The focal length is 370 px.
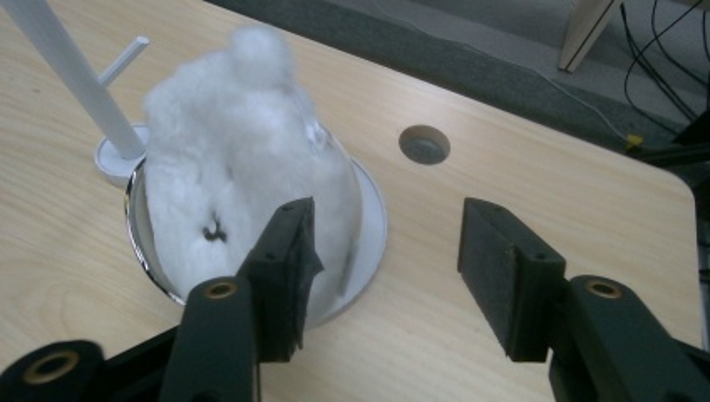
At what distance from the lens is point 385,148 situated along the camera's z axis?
0.329m

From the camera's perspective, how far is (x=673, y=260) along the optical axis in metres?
0.292

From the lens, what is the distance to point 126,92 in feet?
1.138

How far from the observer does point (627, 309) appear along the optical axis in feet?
0.196

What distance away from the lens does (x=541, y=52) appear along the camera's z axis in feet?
4.251

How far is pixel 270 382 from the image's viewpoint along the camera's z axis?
0.762 ft

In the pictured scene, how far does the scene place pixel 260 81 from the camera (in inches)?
5.26

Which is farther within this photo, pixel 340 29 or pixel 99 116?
pixel 340 29

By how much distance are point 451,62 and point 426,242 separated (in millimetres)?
1118

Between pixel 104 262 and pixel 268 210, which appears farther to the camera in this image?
pixel 104 262

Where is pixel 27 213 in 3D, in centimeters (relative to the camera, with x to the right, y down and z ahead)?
(-25.3, 1.0, 28.0)

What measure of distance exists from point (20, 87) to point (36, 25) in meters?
0.195

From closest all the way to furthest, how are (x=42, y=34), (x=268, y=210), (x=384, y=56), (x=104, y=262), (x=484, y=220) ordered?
(x=484, y=220)
(x=268, y=210)
(x=42, y=34)
(x=104, y=262)
(x=384, y=56)

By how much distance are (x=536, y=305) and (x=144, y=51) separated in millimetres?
435

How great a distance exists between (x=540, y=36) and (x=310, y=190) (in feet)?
4.999

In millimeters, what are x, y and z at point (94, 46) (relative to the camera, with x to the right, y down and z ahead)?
(-272, -162, 378)

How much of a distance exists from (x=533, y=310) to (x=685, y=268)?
0.318 m

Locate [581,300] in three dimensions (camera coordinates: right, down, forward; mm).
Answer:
(39, 17, 62)

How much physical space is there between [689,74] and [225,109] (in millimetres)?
1716

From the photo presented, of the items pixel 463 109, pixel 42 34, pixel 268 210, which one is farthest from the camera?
pixel 463 109

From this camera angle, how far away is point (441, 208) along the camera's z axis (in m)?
0.304

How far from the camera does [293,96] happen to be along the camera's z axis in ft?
0.457

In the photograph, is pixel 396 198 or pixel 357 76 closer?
pixel 396 198
